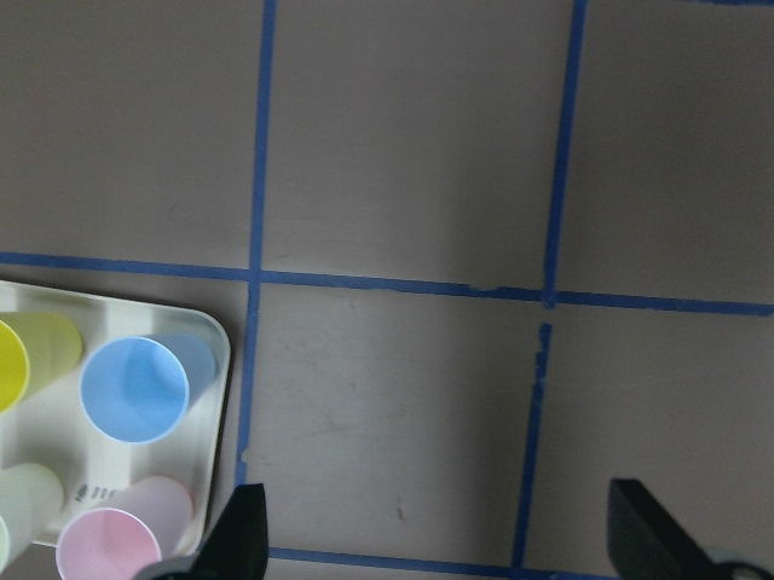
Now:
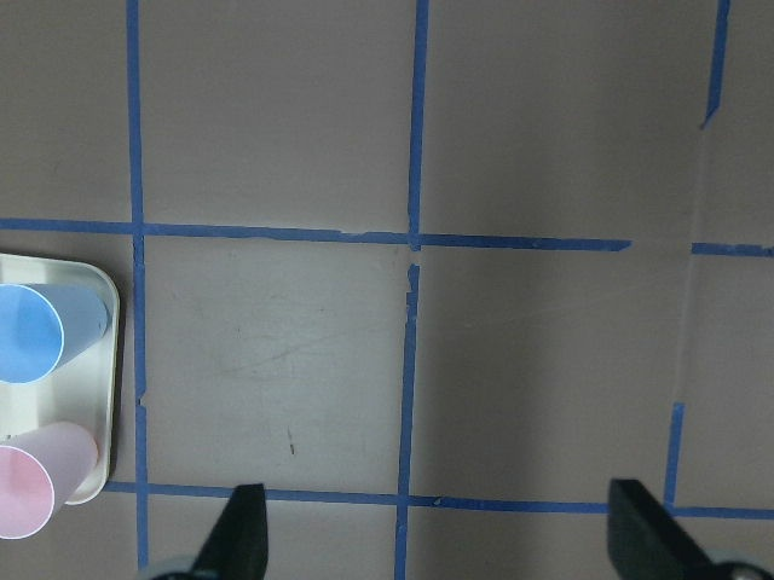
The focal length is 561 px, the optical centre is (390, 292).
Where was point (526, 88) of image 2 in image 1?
[676, 143]
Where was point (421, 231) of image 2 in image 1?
[556, 288]
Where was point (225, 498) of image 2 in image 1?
[323, 563]
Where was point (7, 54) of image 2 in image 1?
[126, 86]
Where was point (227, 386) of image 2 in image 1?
[337, 444]
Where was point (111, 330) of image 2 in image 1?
[219, 382]
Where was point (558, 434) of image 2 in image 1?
[689, 509]
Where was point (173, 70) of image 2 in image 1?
[302, 110]
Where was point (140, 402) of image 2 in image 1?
[241, 458]
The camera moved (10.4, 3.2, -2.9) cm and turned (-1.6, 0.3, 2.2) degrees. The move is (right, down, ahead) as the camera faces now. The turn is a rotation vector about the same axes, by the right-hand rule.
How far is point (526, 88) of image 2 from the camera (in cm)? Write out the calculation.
Same point in image 1: (676, 143)
Lens distortion: small
Without the rotation = (676, 143) rotated by (1.6, -0.3, -2.2) degrees = (668, 116)
Shift in x = 668 - 526 = 142 px
Pixels from centre = 668 - 390 = 278 px
Depth = (focal length * move right - pixels from centre * move ahead) / shift = (561 * 10.4 - 278 * (-2.9)) / 142 = (5834.4 - (-806.2)) / 142 = 6640.6 / 142 = 46.8 cm
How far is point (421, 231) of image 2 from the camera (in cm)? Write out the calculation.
Same point in image 1: (556, 288)
Lens distortion: small
Without the rotation = (556, 288) rotated by (1.6, -0.3, -2.2) degrees = (552, 266)
Shift in x = 552 - 421 = 131 px
Pixels from centre = 552 - 390 = 162 px
Depth = (focal length * move right - pixels from centre * move ahead) / shift = (561 * 10.4 - 162 * (-2.9)) / 131 = (5834.4 - (-469.8)) / 131 = 6304.2 / 131 = 48.1 cm
